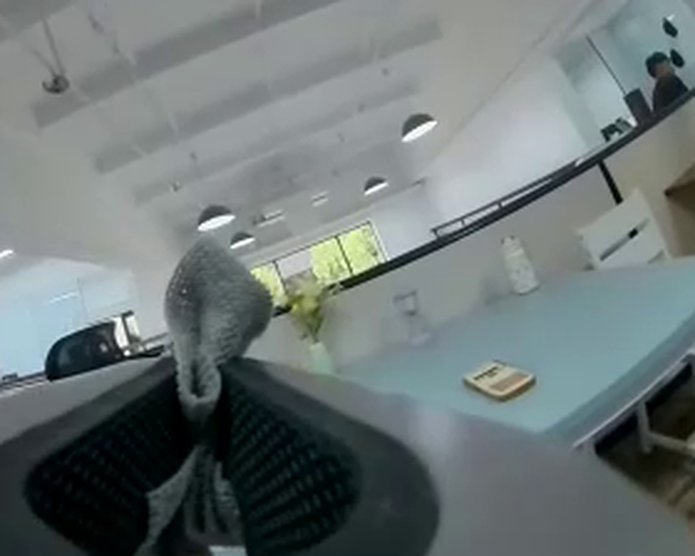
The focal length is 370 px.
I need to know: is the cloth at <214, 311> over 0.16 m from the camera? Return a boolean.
false
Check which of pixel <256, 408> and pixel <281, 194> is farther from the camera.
pixel <281, 194>
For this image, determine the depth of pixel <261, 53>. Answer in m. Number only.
3.84
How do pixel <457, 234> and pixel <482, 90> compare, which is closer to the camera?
pixel <457, 234>
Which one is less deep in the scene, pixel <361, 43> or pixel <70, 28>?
pixel <70, 28>
